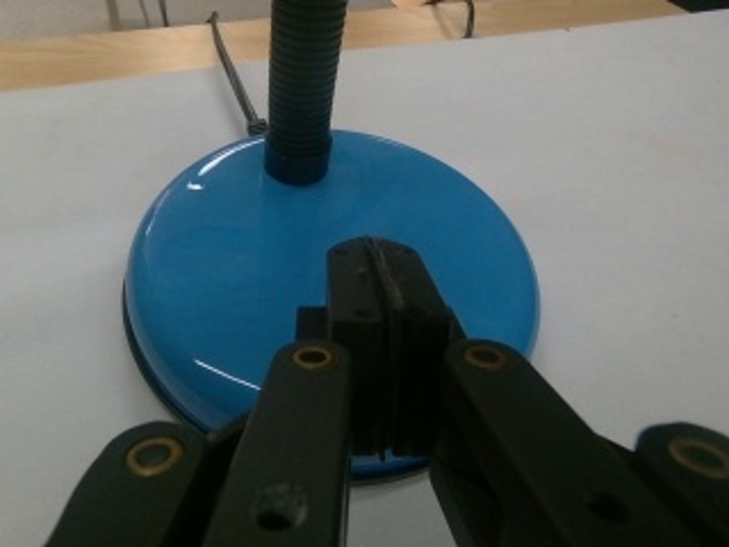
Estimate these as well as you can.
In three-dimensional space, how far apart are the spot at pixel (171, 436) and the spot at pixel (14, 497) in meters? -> 0.098
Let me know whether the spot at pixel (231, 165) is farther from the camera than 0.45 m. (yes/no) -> No
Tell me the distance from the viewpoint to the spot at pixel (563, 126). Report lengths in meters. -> 0.285
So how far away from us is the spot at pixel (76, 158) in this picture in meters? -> 0.206
